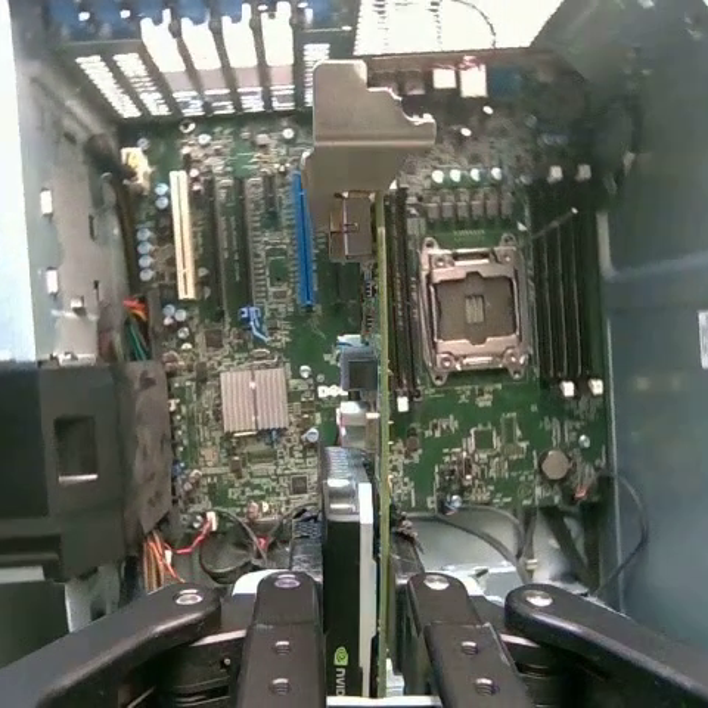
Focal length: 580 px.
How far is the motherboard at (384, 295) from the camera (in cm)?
40.2
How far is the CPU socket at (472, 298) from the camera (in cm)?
40.5
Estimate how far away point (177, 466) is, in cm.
40.1
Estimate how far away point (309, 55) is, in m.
0.319
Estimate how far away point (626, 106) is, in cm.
36.0
